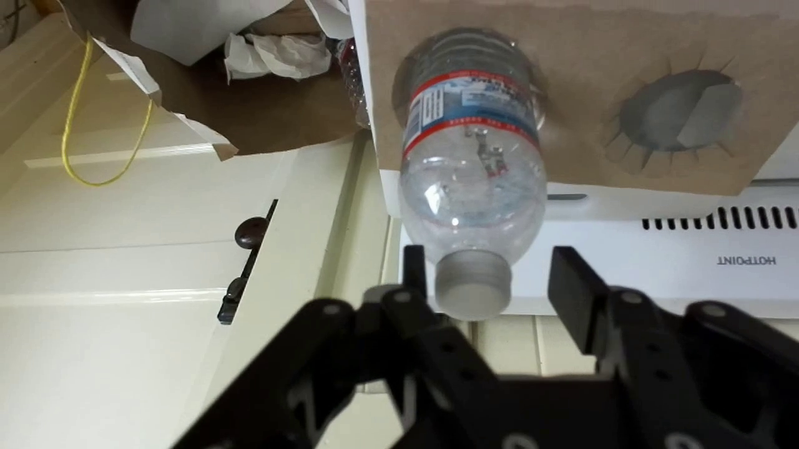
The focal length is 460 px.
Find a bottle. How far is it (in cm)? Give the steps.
Location: (472, 186)
Edges: (399, 178), (544, 170)
Apparent size = √((544 − 399)² + (178 − 170)²) = 145 px
Real size ≈ 5.8 cm
Depth = focal length × real size ÷ apparent size = 460 × 5.8 ÷ 145 = 18.4 cm
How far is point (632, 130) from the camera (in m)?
0.244
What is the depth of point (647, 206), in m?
0.405
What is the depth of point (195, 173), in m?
0.902
